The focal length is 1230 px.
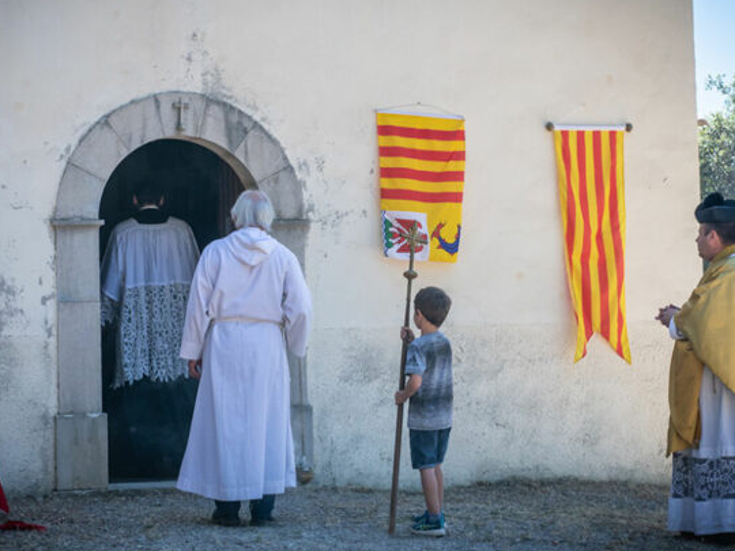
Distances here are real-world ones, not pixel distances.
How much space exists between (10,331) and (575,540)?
371cm

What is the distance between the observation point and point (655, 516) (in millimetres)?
7783

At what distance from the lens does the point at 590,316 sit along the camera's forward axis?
9046mm

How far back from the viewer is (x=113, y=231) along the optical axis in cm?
859

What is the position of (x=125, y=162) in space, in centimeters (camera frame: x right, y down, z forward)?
(-182, -85, 921)

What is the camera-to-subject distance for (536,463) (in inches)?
351

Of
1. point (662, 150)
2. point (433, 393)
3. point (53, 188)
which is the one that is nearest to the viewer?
point (433, 393)

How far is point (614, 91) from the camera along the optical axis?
918 centimetres

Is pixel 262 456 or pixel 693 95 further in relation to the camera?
pixel 693 95

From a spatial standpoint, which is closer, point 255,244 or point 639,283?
point 255,244

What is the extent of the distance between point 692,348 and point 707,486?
74 centimetres

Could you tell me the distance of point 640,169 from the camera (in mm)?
9261

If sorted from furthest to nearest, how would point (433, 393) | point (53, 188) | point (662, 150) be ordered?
1. point (662, 150)
2. point (53, 188)
3. point (433, 393)

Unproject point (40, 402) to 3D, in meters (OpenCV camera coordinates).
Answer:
(-2.09, 0.81, 7.82)

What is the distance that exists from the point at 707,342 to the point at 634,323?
2.57 m

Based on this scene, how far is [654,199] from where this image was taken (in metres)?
9.28

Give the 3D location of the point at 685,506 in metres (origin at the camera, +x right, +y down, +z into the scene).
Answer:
(1.74, 1.26, 6.82)

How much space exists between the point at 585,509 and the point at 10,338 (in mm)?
3838

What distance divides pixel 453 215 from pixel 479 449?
1.67 metres

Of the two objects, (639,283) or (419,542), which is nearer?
(419,542)

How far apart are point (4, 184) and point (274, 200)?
1.77 meters

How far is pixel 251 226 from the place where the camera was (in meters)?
6.86

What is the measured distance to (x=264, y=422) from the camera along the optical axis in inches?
265
